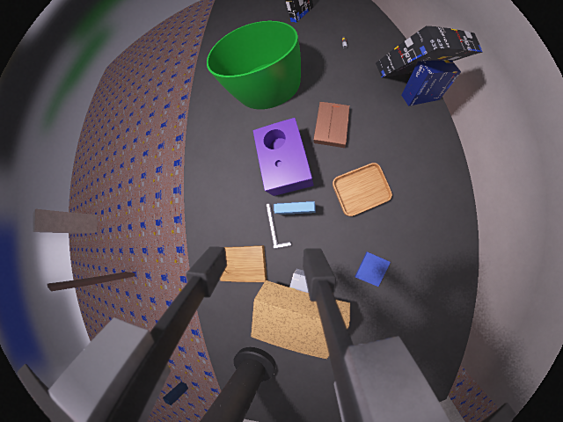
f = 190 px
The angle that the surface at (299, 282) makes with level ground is 0°.
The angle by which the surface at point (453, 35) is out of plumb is 62°.
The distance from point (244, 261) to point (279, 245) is 6.8 cm.
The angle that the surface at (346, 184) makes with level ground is 0°.
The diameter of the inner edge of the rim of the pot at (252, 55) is 16.3 cm.
